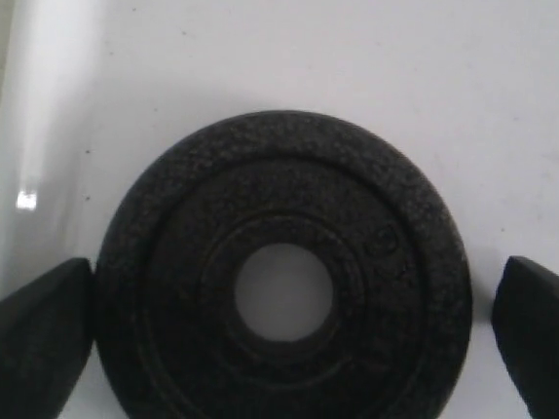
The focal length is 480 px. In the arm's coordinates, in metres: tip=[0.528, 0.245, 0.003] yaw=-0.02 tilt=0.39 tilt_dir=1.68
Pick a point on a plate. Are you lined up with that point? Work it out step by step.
Plate: at (384, 274)
Going straight down, the gripper lands at: (302, 289)
Offset right in the image ≈ 0.020 m
Offset up in the image ≈ 0.006 m
Image right, in the arm's axes = (cos(yaw), sin(yaw)) = (cos(-0.02), sin(-0.02)) = (1.000, -0.020)
Image up, in the arm's axes = (-sin(yaw), cos(yaw)) = (0.020, 1.000)
Move = offset right × image right + offset up × image up = 0.020 × (1.000, -0.020) + 0.006 × (0.020, 1.000) = (0.020, 0.006) m
Target = tip + move = (0.528, 0.245) + (0.020, 0.006) = (0.548, 0.251) m
Length of the move = √(0.020² + 0.006²) = 0.021 m
Lined up (within 0.02 m)? 0.021 ≥ 0.02, so no
